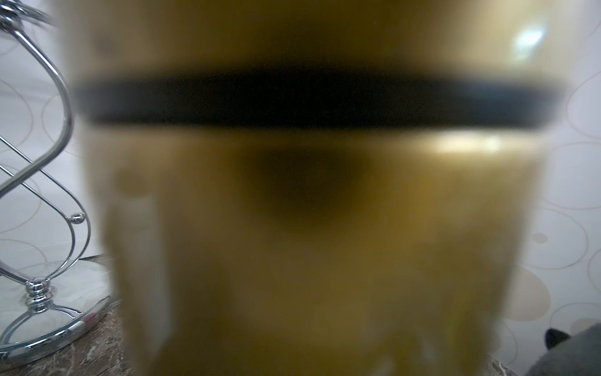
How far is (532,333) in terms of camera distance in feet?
1.14

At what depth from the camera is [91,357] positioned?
0.790 ft

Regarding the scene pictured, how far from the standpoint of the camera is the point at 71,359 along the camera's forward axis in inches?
9.21

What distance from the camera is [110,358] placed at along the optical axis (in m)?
0.24

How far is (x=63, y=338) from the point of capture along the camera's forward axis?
242mm

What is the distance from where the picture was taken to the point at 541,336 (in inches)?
13.41

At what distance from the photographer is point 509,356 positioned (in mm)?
365

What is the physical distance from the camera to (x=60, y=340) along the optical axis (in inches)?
9.45

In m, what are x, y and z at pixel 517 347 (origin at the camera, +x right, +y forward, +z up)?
(0.378, 0.359, -0.257)

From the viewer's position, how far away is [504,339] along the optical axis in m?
0.36
